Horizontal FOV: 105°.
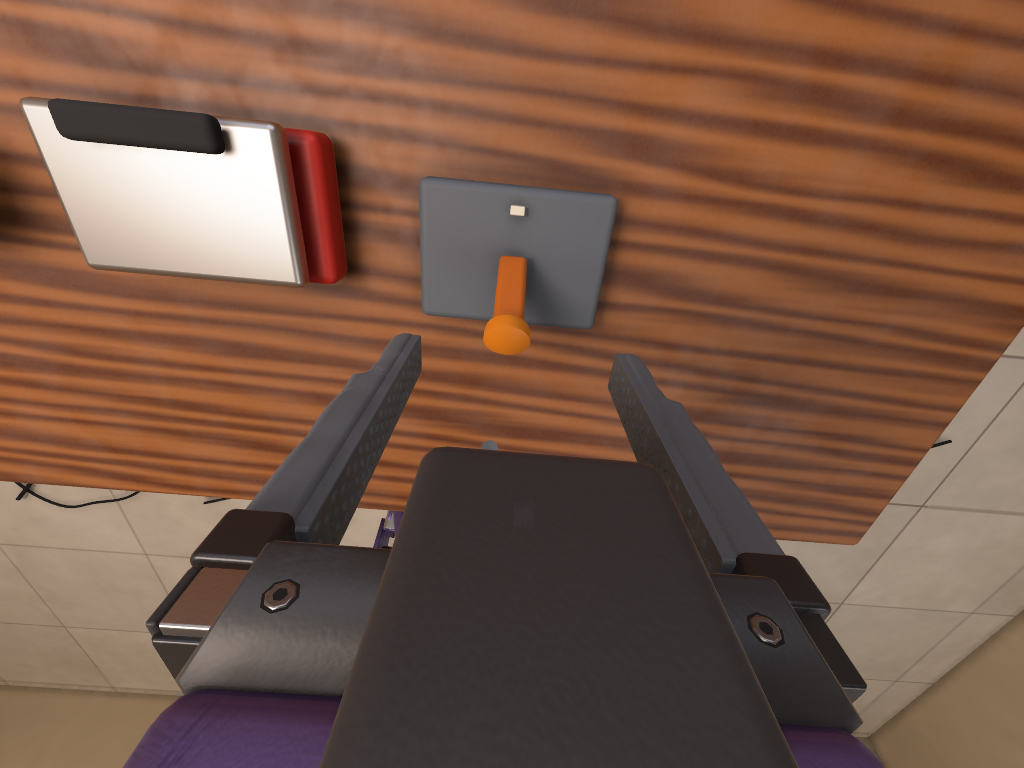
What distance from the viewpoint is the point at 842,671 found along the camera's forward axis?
6.2cm

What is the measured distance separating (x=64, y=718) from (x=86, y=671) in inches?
10.48

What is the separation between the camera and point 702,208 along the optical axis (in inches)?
11.55

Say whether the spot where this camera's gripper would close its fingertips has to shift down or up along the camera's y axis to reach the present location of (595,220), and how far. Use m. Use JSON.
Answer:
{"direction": "up", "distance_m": 0.106}

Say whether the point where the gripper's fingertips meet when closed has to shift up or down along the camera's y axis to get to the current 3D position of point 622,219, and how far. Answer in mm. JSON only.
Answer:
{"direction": "up", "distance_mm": 115}

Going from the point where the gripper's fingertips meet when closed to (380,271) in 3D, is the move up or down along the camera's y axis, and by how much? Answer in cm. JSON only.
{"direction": "up", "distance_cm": 8.2}

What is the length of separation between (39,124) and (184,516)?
1.776 metres

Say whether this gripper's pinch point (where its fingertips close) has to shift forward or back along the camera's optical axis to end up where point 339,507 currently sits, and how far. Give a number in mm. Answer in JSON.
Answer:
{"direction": "back", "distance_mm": 80}

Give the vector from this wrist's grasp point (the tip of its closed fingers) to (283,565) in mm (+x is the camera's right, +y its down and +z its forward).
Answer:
(-35, 36, -111)

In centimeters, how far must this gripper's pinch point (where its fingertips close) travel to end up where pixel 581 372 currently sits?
20.3

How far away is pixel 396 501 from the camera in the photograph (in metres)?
0.445

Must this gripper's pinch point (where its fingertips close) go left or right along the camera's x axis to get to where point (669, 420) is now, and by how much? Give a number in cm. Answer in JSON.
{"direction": "right", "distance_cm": 4.6}

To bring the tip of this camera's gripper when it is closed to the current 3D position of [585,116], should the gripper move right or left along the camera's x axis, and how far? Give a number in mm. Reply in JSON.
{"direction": "right", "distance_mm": 47}

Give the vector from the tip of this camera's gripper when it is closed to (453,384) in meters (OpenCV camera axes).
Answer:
(-0.057, 0.010, 0.202)

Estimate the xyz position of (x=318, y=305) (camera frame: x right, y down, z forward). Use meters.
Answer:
(-0.164, -0.066, 0.335)

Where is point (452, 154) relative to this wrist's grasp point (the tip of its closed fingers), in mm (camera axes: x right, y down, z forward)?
(-44, -153, 111)

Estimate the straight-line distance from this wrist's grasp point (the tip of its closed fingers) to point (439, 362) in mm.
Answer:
203

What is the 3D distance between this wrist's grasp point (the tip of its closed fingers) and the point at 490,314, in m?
0.153

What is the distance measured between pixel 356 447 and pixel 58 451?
0.547 metres

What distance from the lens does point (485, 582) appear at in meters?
0.034
